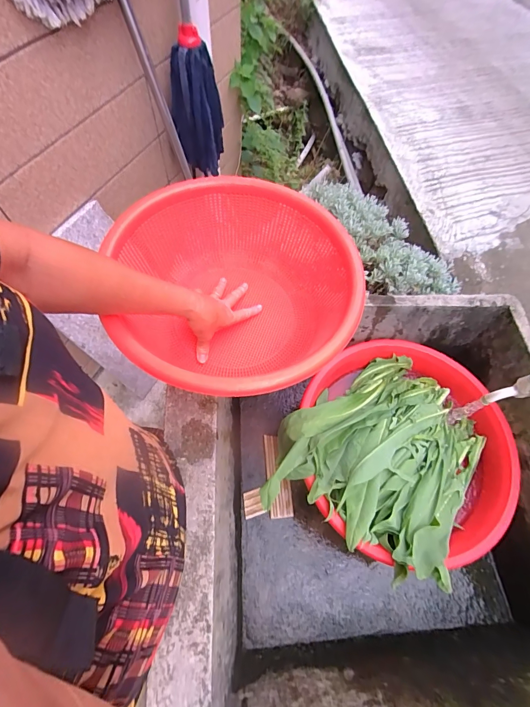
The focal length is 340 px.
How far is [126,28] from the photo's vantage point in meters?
0.74

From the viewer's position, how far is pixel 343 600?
62.6 centimetres

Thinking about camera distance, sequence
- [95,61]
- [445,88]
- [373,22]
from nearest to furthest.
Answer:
[95,61] → [445,88] → [373,22]

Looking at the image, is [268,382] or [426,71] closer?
[268,382]

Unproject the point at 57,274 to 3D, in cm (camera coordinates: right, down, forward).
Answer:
(-20.2, -7.7, 33.1)

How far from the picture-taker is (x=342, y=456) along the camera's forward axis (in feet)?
2.04

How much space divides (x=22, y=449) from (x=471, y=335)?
81.4cm

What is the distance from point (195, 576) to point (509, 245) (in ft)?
5.30

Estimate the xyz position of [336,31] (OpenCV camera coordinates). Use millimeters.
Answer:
(427, -1932, 2035)

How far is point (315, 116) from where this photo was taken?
2.24m

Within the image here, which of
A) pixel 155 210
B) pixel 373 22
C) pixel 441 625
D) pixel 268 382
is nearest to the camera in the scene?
pixel 268 382

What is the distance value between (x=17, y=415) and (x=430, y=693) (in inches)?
24.63

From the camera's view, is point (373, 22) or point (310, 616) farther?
point (373, 22)

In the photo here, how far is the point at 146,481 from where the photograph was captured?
29.4 cm

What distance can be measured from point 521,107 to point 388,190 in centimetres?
87.1

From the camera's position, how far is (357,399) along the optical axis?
2.230 ft

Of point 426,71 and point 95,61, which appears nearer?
point 95,61

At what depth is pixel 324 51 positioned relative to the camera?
2.18 m

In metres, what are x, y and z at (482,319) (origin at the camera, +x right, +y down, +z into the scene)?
(0.449, -0.070, 0.702)

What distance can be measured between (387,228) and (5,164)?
3.227 feet

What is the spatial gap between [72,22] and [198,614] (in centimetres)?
101.8

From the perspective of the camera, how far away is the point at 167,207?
566mm

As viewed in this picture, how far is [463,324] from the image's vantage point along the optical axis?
0.71 m
